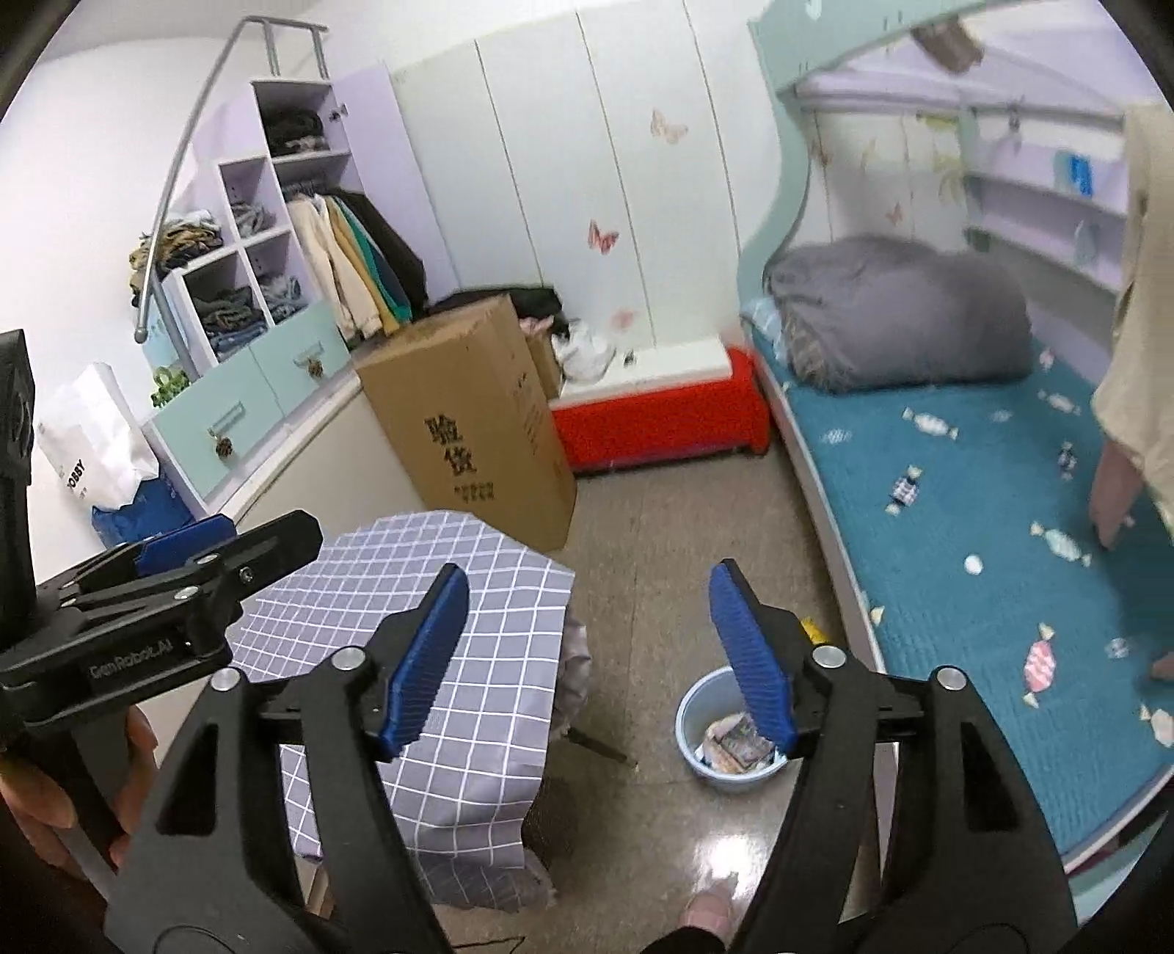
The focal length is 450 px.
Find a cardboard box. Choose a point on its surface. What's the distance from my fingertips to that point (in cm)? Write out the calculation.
Where the fingertips would meet: at (595, 578), depth: about 12.9 cm
Cardboard box: at (540, 346), depth: about 158.4 cm
Ahead = object depth - fingertip depth = 158.4 - 12.9 = 145.5 cm
Right of the fingertips: about -18.4 cm
Down from the fingertips: about -42.0 cm
Straight-line distance = sqrt(ahead^2 + right^2 + down^2) = sqrt(145.5^2 + (-18.4)^2 + (-42.0)^2) = 152.6 cm
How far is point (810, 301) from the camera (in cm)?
119.1
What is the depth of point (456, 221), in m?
1.610
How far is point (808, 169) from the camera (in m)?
1.306
